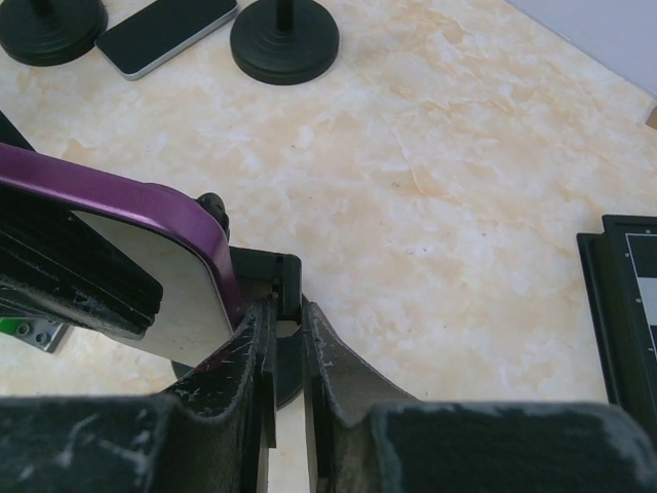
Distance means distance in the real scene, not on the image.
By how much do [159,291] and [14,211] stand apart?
1.41 inches

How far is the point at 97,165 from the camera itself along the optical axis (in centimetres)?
39.6

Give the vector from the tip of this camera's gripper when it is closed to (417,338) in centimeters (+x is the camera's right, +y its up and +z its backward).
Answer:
(8.1, -5.0, -20.3)

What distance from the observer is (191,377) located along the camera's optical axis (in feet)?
0.27

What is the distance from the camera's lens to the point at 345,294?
36.2 cm

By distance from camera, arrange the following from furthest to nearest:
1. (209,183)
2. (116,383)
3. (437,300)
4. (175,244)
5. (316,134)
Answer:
(316,134)
(209,183)
(437,300)
(116,383)
(175,244)

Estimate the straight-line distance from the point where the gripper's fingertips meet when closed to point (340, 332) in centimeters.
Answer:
20.8

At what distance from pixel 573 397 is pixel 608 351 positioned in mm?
46

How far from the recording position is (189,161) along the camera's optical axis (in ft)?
1.32

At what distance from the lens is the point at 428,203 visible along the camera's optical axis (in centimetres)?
39.9

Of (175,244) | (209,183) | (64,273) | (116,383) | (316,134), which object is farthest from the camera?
(316,134)

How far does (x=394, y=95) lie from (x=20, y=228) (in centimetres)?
40.5

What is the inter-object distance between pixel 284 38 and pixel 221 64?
70 mm

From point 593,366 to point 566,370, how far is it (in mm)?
23

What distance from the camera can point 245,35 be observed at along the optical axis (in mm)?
444

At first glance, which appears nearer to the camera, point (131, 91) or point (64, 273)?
point (64, 273)

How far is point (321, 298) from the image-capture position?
1.181 feet

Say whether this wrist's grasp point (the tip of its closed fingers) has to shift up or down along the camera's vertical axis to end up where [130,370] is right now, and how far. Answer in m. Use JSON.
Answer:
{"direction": "down", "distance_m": 0.073}

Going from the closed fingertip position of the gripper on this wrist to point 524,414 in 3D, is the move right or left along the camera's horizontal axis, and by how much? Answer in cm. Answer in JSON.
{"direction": "right", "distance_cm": 2.7}

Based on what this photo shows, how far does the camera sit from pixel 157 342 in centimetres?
16.5

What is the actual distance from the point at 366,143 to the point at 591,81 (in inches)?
9.72

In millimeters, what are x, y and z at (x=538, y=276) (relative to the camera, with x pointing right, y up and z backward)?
(174, -25, -377)

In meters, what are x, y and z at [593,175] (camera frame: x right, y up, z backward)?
(0.244, 0.066, -0.420)

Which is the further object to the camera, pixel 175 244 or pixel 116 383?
pixel 116 383

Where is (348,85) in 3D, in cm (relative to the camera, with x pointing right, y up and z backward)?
(1.9, 16.1, -44.6)

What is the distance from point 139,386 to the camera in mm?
325
